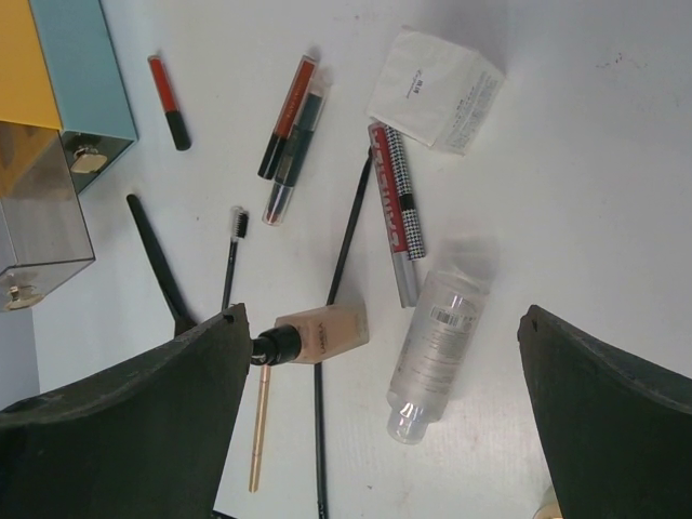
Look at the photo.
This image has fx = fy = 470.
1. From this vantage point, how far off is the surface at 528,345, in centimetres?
~14 cm.
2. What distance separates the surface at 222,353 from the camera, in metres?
~0.13 m.
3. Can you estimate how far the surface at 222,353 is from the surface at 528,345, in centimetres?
~9 cm.
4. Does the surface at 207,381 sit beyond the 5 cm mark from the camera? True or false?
True.
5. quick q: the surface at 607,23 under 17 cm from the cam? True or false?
False.
